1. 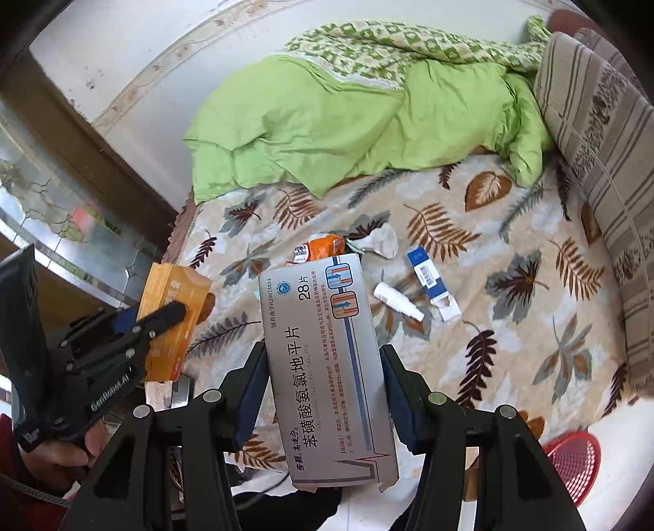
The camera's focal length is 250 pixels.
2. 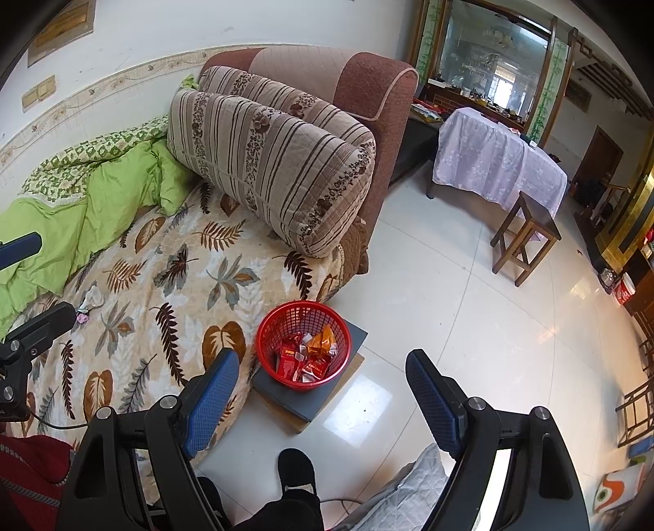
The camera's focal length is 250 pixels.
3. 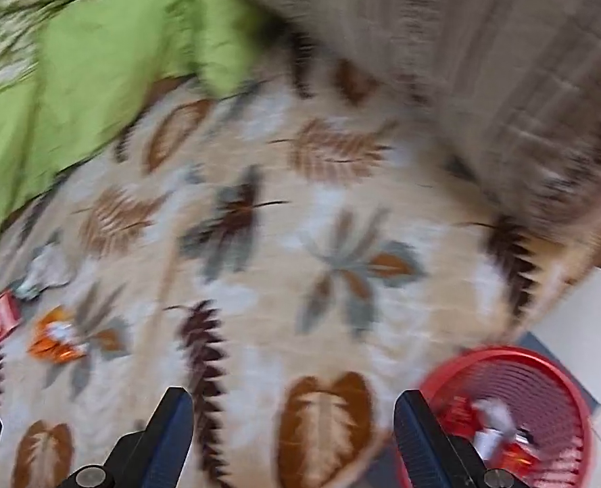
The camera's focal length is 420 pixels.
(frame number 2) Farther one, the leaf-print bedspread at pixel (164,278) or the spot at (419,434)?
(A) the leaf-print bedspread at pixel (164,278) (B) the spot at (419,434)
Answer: (B)
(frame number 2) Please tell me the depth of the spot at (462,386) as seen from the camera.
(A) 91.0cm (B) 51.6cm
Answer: (A)
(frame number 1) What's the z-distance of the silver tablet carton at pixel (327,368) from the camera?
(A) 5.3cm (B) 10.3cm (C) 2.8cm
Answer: (B)
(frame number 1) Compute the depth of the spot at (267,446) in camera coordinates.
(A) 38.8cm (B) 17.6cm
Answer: (A)
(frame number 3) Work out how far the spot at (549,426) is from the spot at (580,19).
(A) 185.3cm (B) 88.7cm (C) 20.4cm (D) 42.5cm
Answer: (D)
